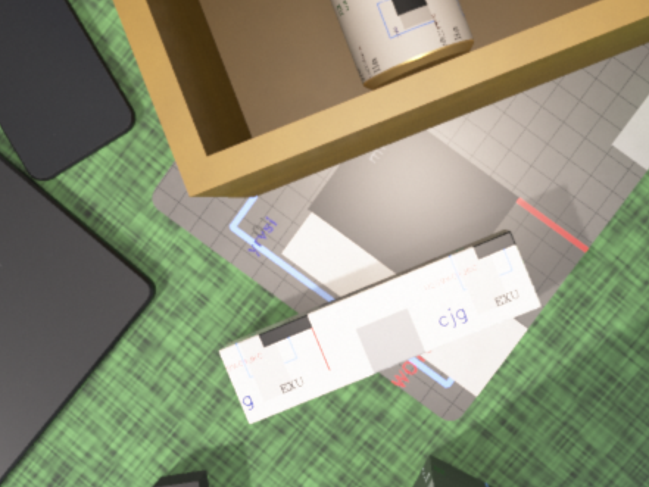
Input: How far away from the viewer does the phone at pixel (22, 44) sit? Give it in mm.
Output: Its depth is about 713 millimetres.
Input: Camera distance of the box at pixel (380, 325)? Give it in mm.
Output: 674 millimetres or so.
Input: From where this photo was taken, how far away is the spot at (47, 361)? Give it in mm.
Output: 715 millimetres, roughly.
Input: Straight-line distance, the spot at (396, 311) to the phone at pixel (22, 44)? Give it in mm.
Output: 272 millimetres or so.
